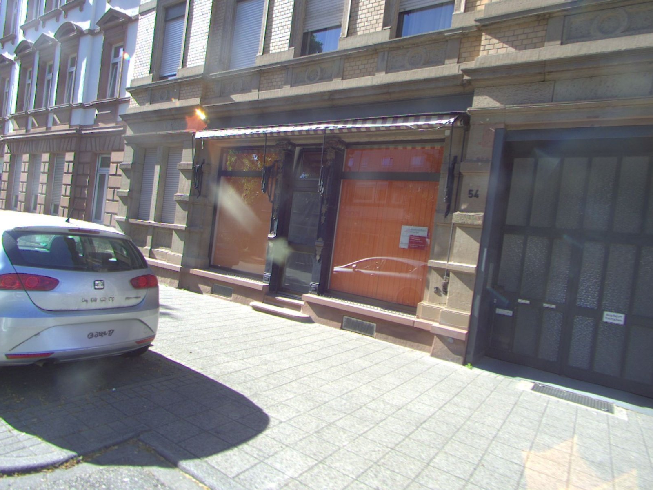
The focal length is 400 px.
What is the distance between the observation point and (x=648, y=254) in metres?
5.71

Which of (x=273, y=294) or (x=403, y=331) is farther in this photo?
(x=273, y=294)

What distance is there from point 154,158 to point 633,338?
11.7 metres

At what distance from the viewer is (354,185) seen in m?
8.24

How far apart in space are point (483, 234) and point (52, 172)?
15451mm

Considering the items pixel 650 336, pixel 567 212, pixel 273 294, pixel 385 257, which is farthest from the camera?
pixel 273 294

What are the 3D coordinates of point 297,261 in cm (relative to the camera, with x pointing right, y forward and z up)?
(-64, 895, -36)

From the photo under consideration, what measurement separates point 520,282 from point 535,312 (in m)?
0.51

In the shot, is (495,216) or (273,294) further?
(273,294)

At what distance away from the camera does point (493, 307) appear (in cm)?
679

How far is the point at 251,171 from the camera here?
31.7 feet

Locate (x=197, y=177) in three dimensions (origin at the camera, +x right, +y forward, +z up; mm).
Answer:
(-3226, 10106, 1617)

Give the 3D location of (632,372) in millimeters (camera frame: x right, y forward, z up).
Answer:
(4361, 5706, -1744)

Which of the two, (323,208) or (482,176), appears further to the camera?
(323,208)

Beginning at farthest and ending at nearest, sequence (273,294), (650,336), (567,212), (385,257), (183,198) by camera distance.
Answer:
(183,198), (273,294), (385,257), (567,212), (650,336)

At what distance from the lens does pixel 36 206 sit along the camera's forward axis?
15.1m

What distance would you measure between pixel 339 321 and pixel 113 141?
969 centimetres

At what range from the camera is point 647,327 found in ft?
18.5

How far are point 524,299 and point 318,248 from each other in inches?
149

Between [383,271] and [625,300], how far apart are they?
376 centimetres

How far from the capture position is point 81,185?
44.7ft

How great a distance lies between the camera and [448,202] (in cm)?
650

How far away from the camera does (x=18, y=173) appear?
55.4 feet
